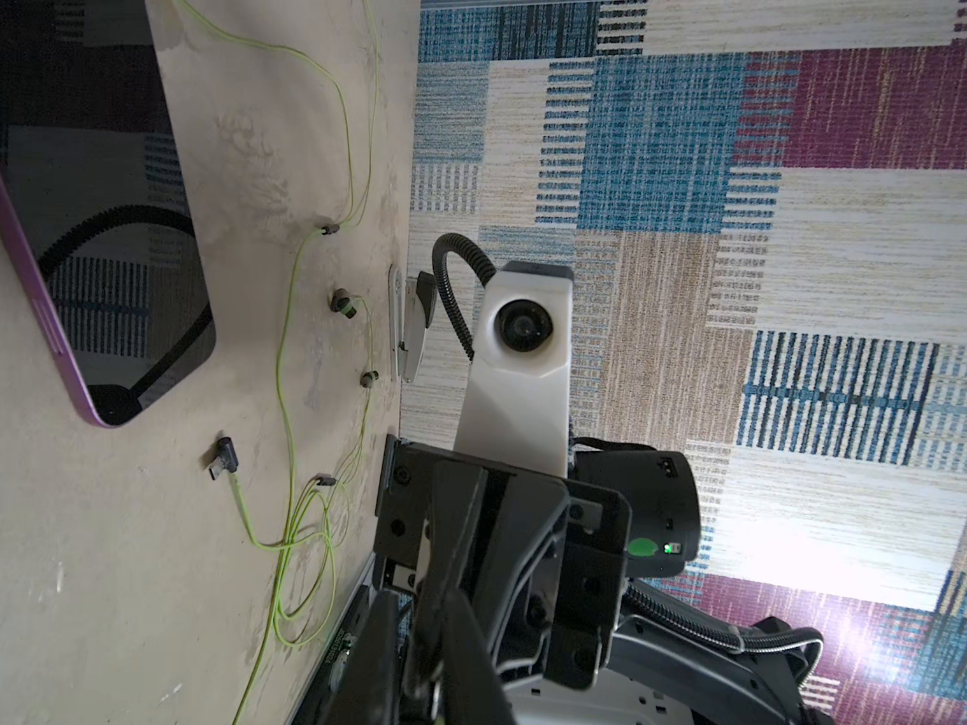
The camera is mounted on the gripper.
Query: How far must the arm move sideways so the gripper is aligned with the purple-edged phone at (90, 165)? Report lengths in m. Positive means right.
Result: -0.108
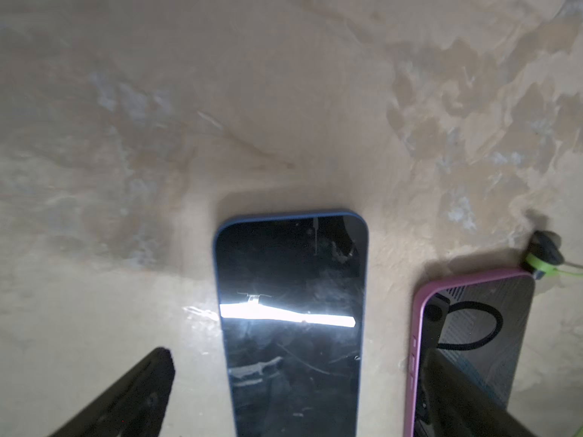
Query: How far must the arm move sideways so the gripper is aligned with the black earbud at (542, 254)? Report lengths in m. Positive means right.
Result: +0.136
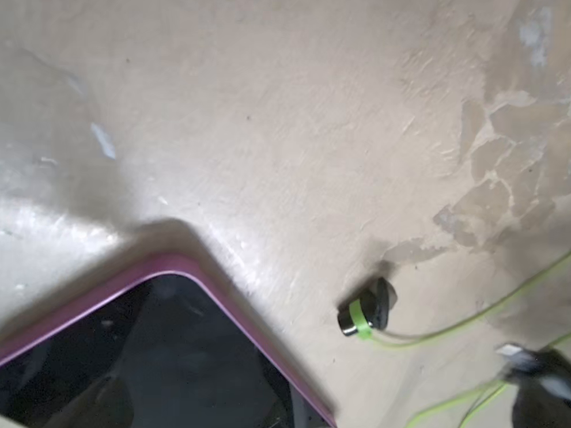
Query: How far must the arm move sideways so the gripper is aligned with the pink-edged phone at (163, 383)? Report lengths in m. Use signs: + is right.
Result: -0.058
